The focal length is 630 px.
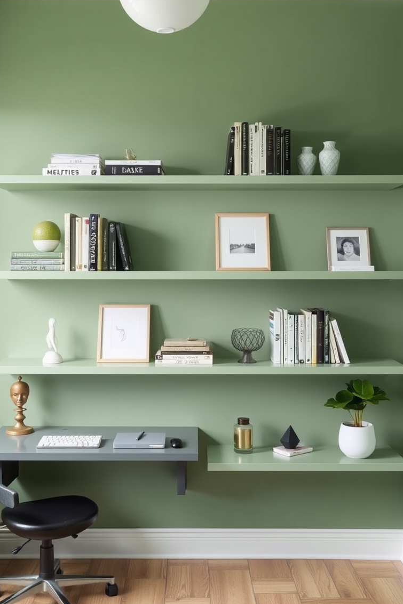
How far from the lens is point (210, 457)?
2.94 m

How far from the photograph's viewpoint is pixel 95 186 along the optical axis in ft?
9.76

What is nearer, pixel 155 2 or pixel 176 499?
pixel 155 2

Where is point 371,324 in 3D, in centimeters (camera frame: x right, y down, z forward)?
(83, 11, 312)

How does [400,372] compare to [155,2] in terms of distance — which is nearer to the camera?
[155,2]

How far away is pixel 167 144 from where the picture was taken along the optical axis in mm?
3058

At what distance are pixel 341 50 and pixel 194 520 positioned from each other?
2.42 m

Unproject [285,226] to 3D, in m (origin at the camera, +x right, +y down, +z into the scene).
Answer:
(0.41, -0.37, 3.08)

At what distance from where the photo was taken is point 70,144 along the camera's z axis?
3.06m

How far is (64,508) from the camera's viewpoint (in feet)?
8.76

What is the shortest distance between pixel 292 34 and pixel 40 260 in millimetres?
1635

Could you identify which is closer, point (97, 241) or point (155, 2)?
point (155, 2)

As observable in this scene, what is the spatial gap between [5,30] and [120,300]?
1.43m

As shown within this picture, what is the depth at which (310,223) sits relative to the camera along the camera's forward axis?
121 inches

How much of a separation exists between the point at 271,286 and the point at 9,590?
72.1 inches

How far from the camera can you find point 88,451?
2724 mm

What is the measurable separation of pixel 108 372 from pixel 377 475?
1441 mm

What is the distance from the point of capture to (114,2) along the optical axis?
9.96 feet

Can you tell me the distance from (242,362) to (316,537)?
0.97 meters

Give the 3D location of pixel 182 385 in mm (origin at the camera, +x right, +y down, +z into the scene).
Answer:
(-93, 411, 3116)

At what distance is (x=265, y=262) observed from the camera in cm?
302
